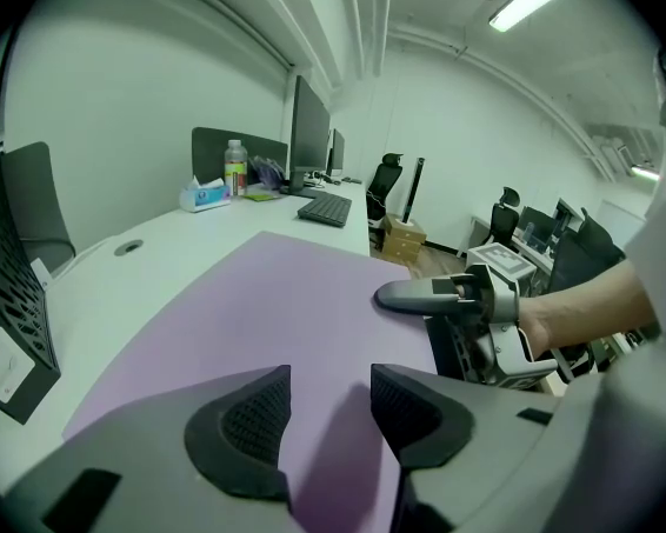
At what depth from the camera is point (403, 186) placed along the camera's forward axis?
2317 mm

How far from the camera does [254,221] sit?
42.6 centimetres

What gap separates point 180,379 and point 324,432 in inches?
3.76

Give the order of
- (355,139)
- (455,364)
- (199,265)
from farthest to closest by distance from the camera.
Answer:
(355,139) > (199,265) > (455,364)

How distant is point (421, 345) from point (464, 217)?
3.044m

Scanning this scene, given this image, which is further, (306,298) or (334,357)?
(306,298)

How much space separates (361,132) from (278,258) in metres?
2.610

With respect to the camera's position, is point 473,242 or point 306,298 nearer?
point 306,298

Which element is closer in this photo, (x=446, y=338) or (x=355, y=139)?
(x=446, y=338)

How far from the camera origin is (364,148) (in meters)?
2.169

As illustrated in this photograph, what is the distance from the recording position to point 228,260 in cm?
19.0

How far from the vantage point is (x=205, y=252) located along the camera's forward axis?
273 mm

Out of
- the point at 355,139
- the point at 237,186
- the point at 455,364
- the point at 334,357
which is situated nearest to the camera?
the point at 334,357

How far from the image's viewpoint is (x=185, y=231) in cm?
33.0

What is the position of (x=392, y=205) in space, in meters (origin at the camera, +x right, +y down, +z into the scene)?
(0.860, -0.897, 2.468)

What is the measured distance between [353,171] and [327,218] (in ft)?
7.326

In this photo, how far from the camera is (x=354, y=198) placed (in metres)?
0.966

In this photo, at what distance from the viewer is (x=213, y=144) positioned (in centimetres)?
47.9

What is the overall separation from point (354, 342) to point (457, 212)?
3003 mm

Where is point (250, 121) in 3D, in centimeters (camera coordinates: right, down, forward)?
(-53.6, -96.1, 93.5)

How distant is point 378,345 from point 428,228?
2873mm

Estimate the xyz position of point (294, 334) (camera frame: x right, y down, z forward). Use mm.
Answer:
(-29, 52, 129)

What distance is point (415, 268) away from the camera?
204.0 centimetres
